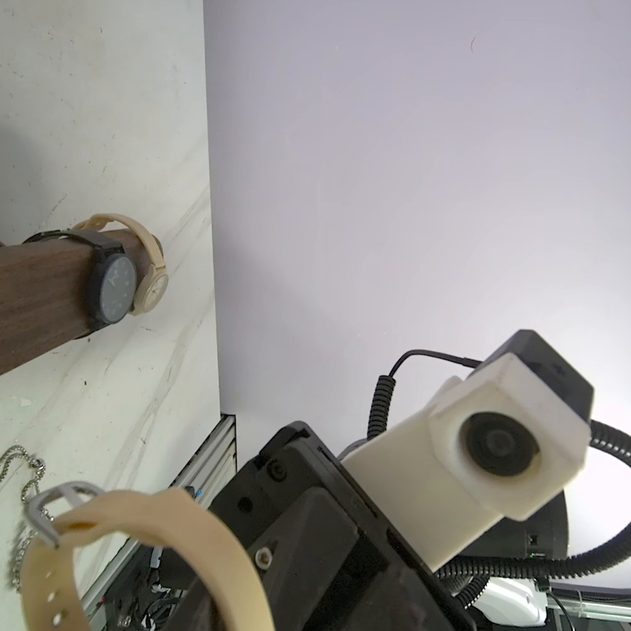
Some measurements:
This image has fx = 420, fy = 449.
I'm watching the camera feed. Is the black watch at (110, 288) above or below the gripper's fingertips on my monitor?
above
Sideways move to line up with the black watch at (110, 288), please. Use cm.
left by 11.7
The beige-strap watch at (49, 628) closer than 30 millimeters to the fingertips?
no
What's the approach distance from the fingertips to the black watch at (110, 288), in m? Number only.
0.173
